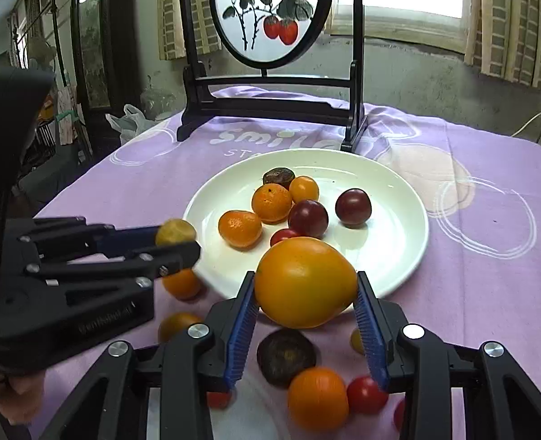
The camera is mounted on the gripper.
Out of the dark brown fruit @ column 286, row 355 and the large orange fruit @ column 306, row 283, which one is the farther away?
dark brown fruit
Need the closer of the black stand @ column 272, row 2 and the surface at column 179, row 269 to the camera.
surface at column 179, row 269
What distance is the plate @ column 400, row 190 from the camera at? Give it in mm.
294
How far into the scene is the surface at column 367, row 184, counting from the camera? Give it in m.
0.330
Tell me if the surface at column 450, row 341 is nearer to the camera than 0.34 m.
Yes.
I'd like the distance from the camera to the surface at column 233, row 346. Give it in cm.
7.5
